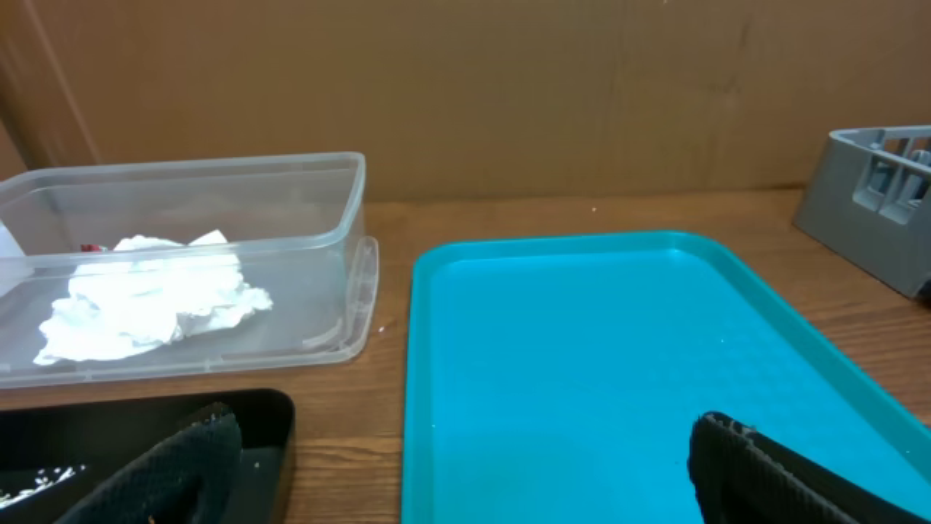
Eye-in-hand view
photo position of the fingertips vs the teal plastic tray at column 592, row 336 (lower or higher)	Lower
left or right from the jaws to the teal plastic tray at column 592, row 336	Right
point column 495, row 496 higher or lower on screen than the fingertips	Lower
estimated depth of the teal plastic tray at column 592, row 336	36.9 cm
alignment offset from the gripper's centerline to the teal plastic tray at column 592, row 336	Right by 9.8 cm / down by 14.2 cm
